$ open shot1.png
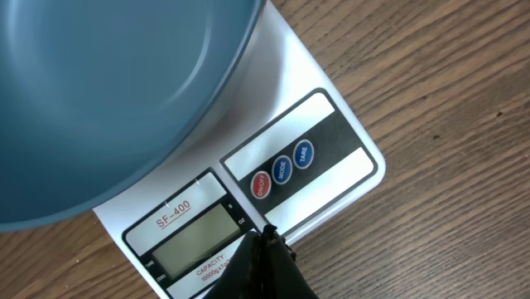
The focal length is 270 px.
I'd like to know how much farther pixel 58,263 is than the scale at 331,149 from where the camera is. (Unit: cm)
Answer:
3.9 centimetres
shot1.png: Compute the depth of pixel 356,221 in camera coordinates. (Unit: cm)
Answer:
16.1 centimetres
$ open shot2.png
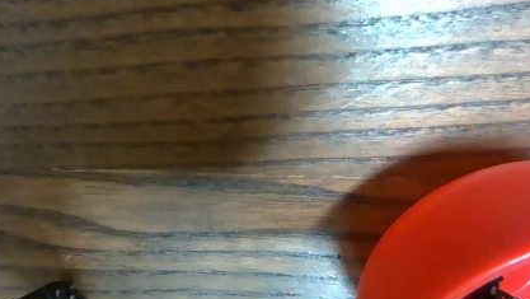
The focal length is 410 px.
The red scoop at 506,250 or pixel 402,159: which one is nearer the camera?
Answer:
The red scoop at 506,250
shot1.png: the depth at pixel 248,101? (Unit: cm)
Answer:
14.5 centimetres
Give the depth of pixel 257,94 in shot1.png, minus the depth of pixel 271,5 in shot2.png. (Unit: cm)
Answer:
6.9 centimetres
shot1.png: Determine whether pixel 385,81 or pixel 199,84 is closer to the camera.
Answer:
Pixel 199,84
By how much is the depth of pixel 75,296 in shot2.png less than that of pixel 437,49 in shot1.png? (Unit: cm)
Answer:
6.0 centimetres
